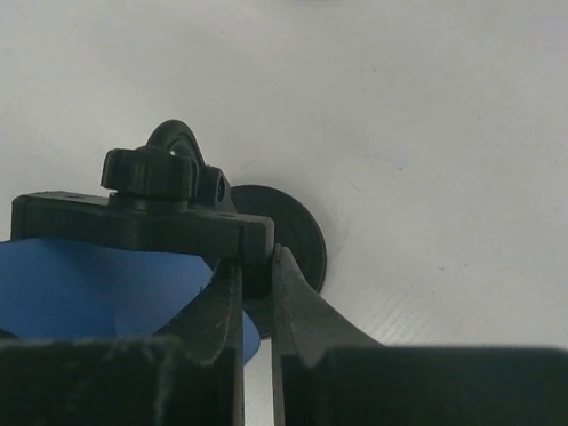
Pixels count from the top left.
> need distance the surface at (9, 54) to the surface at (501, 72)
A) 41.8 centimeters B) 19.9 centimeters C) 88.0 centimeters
A)
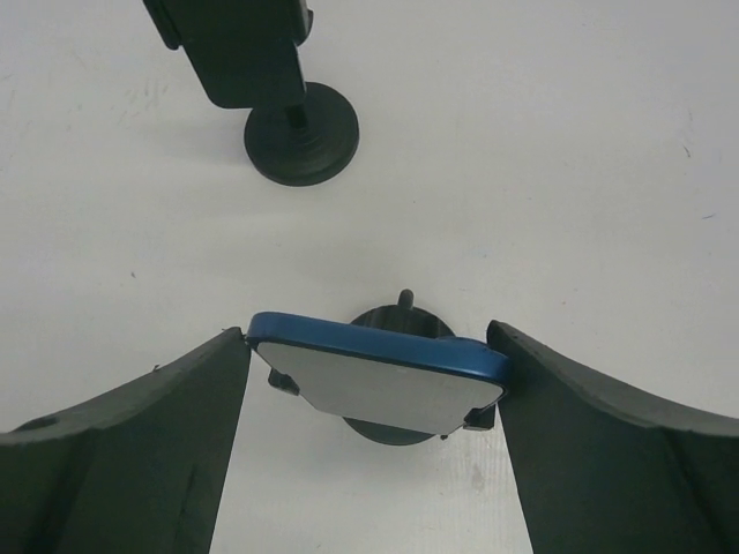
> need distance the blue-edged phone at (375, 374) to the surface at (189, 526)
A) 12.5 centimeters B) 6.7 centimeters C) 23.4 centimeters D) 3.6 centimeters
B)
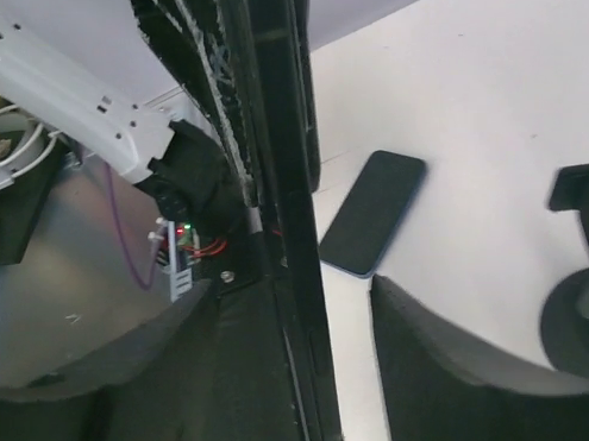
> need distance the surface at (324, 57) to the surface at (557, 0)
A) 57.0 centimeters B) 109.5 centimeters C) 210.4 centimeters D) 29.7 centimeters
D)
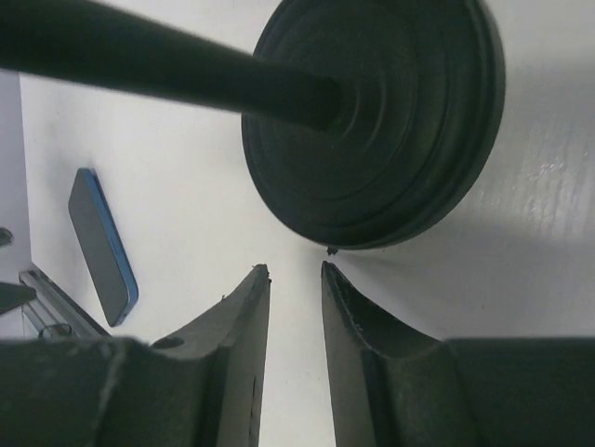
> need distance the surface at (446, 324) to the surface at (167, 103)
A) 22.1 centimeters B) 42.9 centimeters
A)
